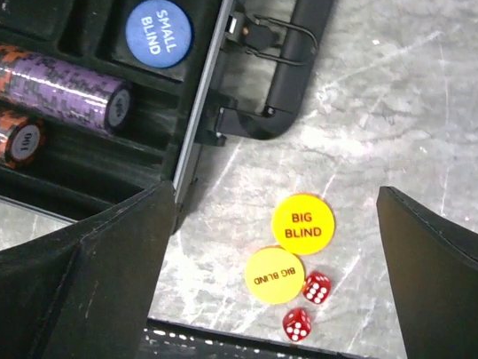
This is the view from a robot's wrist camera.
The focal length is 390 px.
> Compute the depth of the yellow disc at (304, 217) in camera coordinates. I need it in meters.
About 0.300 m.
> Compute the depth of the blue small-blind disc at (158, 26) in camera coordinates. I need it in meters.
About 0.278 m.
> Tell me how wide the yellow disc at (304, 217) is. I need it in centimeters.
About 4.8 cm.
